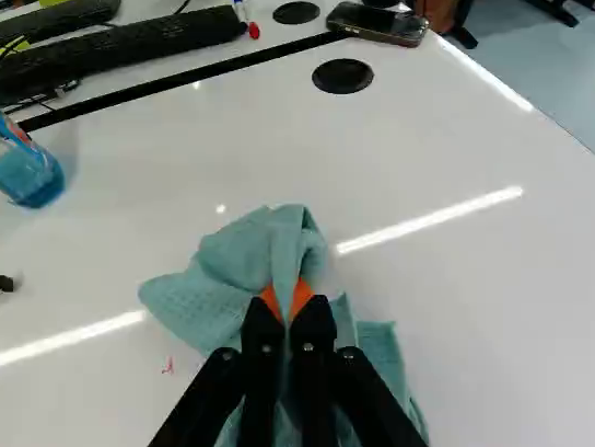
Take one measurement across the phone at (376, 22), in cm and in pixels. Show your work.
Real size ≈ 15.9 cm
Endpoints: (331, 14), (424, 31)
Apparent size = √((424 − 331)² + (31 − 14)²) = 95 px
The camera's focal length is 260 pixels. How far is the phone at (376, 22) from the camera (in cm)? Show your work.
Depth = focal length × real size ÷ apparent size = 260 × 15.9 ÷ 95 = 43.5 cm
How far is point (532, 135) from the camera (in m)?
0.306
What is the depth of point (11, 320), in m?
0.244
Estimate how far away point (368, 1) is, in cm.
47.6
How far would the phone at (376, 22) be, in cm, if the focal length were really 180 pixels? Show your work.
Depth = focal length × real size ÷ apparent size = 180 × 15.9 ÷ 95 = 30.1 cm
